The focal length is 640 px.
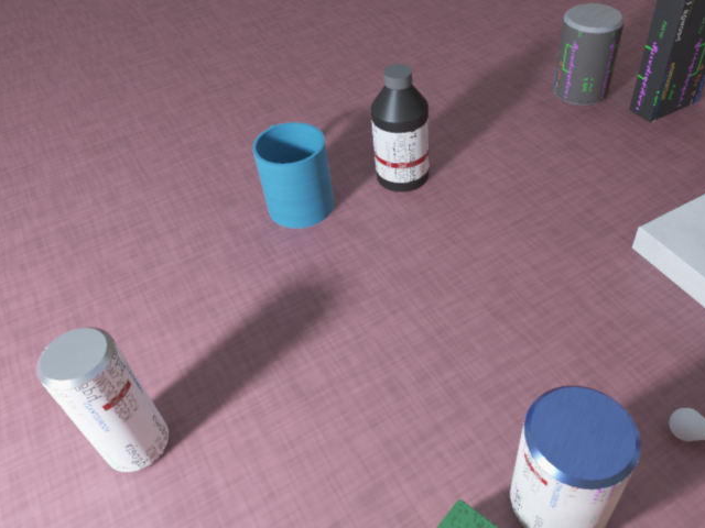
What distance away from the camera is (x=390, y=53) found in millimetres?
974

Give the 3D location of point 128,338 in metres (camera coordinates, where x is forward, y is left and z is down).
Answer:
(0.637, 0.218, 0.073)

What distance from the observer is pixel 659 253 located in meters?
0.619

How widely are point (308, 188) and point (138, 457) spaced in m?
0.313

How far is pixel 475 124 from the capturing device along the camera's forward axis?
0.828 meters

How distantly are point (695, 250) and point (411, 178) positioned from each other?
0.310 metres

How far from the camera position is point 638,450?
0.392 meters

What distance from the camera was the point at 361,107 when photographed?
34.61 inches

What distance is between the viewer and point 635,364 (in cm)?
55.7

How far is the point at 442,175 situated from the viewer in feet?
2.504

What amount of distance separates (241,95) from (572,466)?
28.23 inches

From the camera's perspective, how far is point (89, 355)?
45.5 centimetres

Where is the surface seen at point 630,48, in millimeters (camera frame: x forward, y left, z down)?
(925, -415, -322)

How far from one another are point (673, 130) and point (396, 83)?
1.251 ft

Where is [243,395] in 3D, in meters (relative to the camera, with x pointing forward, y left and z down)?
(0.578, 0.097, 0.118)

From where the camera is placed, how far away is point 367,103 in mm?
884

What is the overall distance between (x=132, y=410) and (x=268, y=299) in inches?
7.70
